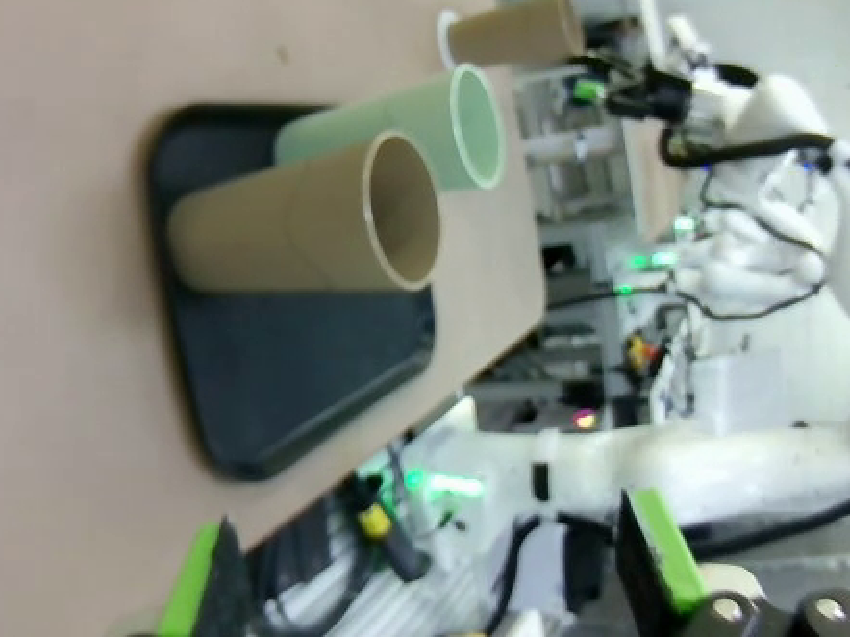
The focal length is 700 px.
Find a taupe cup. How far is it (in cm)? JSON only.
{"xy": [349, 218], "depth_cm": 34.8}
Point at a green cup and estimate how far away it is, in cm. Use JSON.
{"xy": [447, 112], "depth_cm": 44.7}
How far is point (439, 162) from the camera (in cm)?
46.6
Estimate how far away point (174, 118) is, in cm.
43.6
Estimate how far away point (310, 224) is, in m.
0.363
